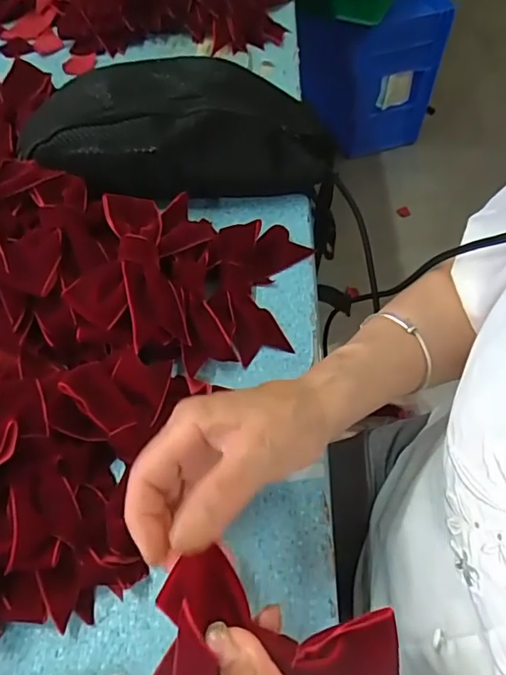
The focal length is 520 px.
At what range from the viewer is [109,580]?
30.6cm

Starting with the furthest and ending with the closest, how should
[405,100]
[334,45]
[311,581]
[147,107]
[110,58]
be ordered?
1. [405,100]
2. [334,45]
3. [110,58]
4. [147,107]
5. [311,581]

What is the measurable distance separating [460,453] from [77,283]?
256 mm

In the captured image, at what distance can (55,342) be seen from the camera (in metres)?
0.36

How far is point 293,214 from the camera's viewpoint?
476 mm

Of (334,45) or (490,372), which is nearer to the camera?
(490,372)

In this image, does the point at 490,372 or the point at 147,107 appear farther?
the point at 147,107

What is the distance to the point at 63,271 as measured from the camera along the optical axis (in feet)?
1.16

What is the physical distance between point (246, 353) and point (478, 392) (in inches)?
7.25

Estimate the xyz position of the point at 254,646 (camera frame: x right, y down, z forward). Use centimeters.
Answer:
(0.1, 13.6, 23.0)

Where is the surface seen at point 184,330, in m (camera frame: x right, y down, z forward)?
(-0.048, -0.005, 0.362)

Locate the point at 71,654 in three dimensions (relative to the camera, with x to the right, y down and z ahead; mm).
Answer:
(-102, 179, 295)

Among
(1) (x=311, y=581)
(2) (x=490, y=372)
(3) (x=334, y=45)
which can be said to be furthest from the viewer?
(3) (x=334, y=45)

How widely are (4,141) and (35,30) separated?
23.8 centimetres

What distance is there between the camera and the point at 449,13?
48.00 inches

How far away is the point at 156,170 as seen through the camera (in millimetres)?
445

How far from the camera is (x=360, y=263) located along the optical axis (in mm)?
1261

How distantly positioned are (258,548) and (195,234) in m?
0.23

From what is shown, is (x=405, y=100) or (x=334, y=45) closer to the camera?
(x=334, y=45)

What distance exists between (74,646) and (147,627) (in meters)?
0.04

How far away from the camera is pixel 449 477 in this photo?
0.27 m

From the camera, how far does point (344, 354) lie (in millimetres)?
319

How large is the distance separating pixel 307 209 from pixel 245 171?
0.217 ft
